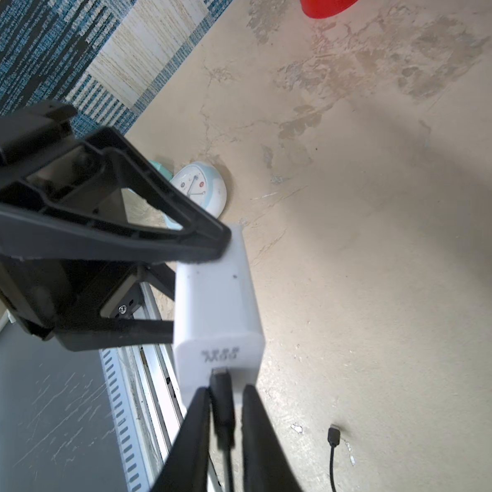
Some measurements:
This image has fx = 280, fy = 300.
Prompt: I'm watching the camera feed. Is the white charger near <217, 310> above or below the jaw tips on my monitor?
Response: above

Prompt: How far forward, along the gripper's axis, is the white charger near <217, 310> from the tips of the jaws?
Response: approximately 1.3 cm

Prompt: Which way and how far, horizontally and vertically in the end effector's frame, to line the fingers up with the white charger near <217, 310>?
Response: left 0.4 cm / up 2.8 cm

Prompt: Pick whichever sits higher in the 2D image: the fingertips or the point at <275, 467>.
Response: the fingertips

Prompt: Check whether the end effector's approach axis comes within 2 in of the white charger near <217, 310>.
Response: yep

